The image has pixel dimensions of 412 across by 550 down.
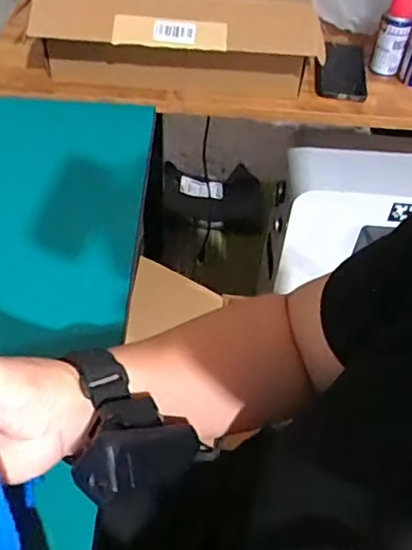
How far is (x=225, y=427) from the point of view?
1.207 feet

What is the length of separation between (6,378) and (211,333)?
0.466 feet

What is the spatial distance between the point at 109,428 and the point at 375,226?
2.642 ft

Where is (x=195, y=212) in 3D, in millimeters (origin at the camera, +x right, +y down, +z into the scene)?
(-29, -179, 1609)

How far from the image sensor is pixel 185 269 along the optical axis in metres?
1.601

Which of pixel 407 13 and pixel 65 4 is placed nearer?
pixel 65 4

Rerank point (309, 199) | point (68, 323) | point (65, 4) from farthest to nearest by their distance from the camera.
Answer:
point (309, 199)
point (65, 4)
point (68, 323)

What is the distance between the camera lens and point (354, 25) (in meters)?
0.878

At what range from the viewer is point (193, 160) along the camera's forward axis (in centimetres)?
188.6

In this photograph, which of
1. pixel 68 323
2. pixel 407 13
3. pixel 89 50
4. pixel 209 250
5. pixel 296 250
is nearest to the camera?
pixel 68 323

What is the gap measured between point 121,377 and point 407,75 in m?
0.728

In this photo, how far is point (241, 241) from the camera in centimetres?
162.6

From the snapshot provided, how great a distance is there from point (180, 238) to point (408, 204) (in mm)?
772

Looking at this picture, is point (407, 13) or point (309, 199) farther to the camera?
point (309, 199)

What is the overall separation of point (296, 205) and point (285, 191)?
5.64 inches

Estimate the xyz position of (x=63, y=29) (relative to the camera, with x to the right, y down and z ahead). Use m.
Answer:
(-0.171, -0.296, 0.679)

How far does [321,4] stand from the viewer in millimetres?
849

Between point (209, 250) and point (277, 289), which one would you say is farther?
point (209, 250)

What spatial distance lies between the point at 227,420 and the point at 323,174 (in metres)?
0.789

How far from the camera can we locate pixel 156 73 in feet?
2.546

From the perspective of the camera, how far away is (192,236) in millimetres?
1607

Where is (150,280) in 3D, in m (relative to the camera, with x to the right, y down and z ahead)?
(-0.104, 0.011, 1.062)

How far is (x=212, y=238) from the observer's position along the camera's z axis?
5.319 ft
